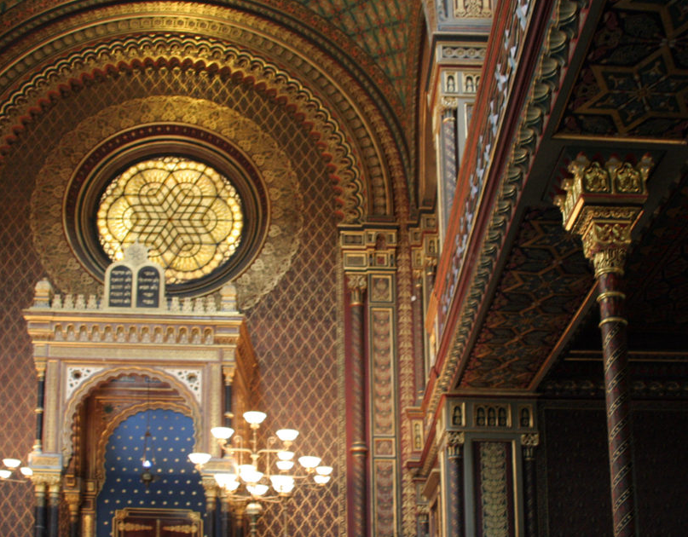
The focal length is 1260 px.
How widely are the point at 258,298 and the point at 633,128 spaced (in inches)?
427

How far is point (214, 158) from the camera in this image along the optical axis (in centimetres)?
1794

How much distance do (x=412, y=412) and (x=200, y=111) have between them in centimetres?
539

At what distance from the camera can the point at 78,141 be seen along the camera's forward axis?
17.7 meters

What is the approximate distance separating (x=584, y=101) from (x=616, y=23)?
0.75 metres

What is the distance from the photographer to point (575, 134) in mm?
6794

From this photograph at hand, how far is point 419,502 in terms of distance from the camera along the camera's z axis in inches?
627

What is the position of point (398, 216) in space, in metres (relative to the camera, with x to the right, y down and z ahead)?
(0.76, -0.72, 17.50)

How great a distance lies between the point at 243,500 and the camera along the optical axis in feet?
50.3

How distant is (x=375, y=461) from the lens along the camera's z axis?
16414mm

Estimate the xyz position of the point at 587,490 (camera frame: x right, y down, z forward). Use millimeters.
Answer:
(2353, 2143, 12151)

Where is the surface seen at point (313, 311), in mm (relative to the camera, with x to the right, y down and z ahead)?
(-422, 592, 17285)

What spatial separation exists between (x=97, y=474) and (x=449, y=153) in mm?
6933

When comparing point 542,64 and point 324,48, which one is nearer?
point 542,64

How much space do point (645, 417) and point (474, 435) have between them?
5.57 feet

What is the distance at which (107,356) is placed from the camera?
48.9 ft

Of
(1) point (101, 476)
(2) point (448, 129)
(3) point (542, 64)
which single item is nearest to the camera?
(3) point (542, 64)

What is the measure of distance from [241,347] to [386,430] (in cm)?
237

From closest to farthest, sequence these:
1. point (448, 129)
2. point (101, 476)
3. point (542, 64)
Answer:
point (542, 64), point (448, 129), point (101, 476)

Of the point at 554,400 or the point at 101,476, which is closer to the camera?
the point at 554,400

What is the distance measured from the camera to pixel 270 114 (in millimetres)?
17969

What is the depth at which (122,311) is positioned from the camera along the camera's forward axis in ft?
49.6

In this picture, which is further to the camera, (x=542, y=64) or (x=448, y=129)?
(x=448, y=129)
